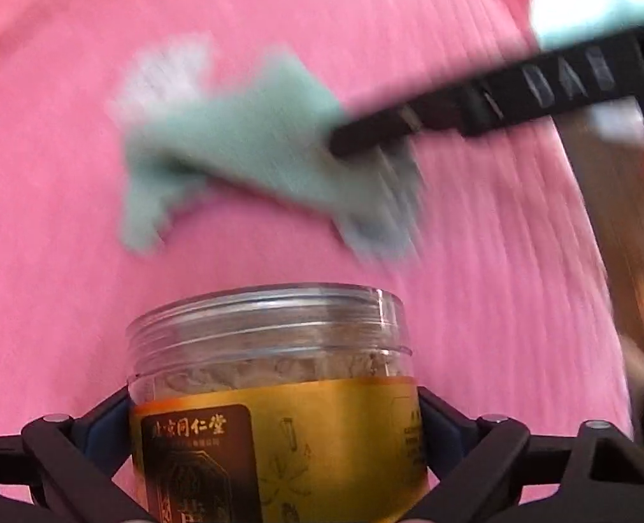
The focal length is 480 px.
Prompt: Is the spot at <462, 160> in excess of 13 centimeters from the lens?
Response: yes

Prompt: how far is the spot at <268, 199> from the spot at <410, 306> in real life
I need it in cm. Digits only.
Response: 9.6

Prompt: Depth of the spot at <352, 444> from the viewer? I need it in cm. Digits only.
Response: 10.3

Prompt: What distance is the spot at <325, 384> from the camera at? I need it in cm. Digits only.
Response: 10.5

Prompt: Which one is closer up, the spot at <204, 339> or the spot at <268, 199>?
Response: spot at <204, 339>

